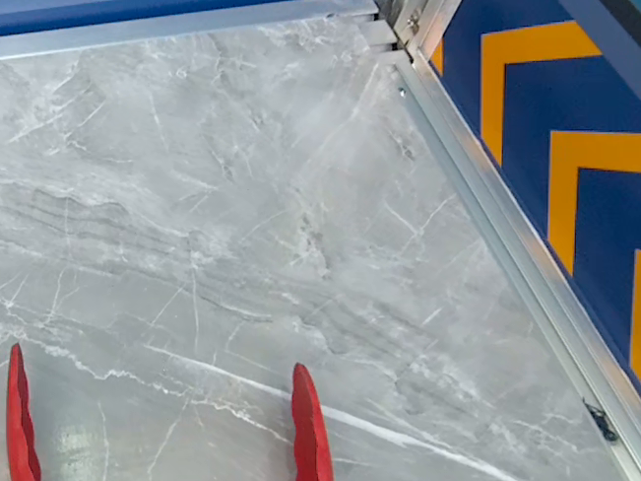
The spot at (333,194) sits 39 cm from the camera.
The extra depth of the spot at (554,111) over the spot at (167,345) is 16 cm.
Along the camera's viewing axis, the spot at (532,56) is 47 cm out.
